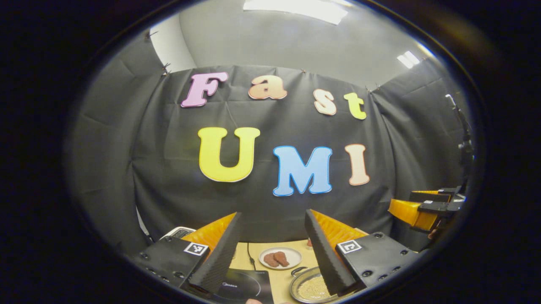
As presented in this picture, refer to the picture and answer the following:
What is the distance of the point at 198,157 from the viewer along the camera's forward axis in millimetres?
653

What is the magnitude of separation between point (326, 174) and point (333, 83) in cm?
85.4

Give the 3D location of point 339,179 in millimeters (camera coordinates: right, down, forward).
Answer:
(433, 181, 749)

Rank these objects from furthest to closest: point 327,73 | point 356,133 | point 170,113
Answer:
point 327,73, point 356,133, point 170,113

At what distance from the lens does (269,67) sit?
0.857m

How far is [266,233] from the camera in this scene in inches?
26.39

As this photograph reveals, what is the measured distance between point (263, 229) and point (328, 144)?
0.701 metres

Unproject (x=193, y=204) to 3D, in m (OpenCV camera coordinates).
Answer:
(-0.429, 0.326, 0.623)

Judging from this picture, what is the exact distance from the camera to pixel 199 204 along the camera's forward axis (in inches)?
24.78

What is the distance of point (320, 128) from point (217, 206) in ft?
2.619

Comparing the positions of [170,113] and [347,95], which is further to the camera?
[347,95]

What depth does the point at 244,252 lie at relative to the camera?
53.6cm

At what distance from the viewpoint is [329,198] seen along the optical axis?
2.392 ft

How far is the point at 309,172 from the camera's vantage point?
0.731m

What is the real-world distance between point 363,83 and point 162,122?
2471 mm

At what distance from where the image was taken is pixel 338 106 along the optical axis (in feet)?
2.782

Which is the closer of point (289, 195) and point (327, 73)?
point (289, 195)

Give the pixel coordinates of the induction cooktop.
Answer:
(243, 287)
